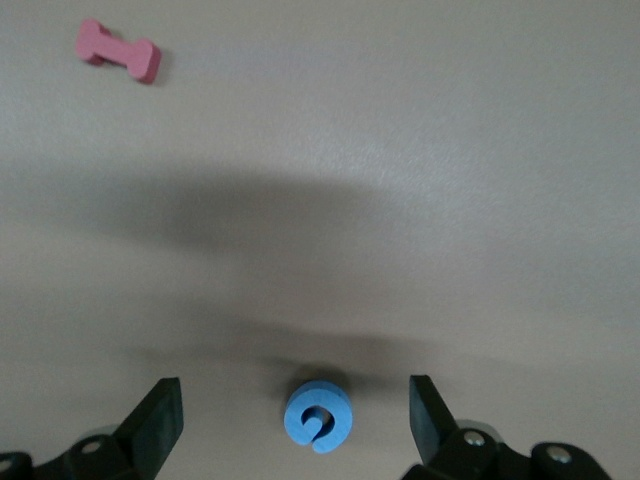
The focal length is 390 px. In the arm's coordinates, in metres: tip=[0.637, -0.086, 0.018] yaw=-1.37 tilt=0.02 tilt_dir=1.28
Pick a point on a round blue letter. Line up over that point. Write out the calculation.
Round blue letter: at (317, 417)
Going straight down, the gripper lands at: (301, 356)
Gap right in the picture ≈ 0.008 m
Gap up in the picture ≈ -0.025 m
Picture right, in the arm's axes = (cos(yaw), sin(yaw)) = (cos(-1.37), sin(-1.37)) = (0.199, -0.980)
Picture up, in the arm's axes = (-sin(yaw), cos(yaw)) = (0.980, 0.199)
Move = gap right × picture right + gap up × picture up = 0.008 × (0.199, -0.980) + (-0.025) × (0.980, 0.199) = (-0.023, -0.013) m
Target = tip + move = (0.637, -0.086) + (-0.023, -0.013) = (0.614, -0.099) m
Length of the move = √((-0.023)² + (-0.013)²) = 0.026 m
Lined up before the move (within 0.02 m)? 0.026 ≥ 0.02, so no
